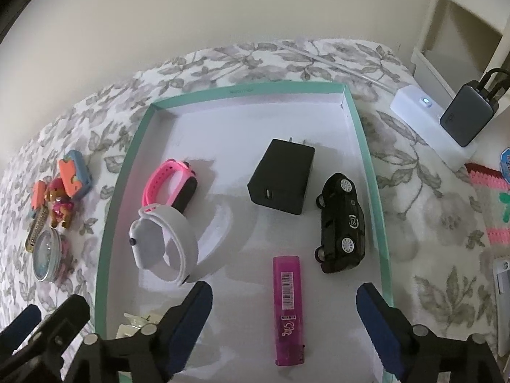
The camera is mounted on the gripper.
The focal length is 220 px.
### Width of the translucent pink lighter please. Report lengths in millimeters.
19 mm

### Report the point-to-point distance between the tray near (220, 130) and the toy car near (342, 250). Report lengths in millimeters.
175 mm

### Out of the toy car near (342, 250) and the tray, which is closer in?
the toy car

### The translucent pink lighter is how far from the camera, in millimeters?
157 mm

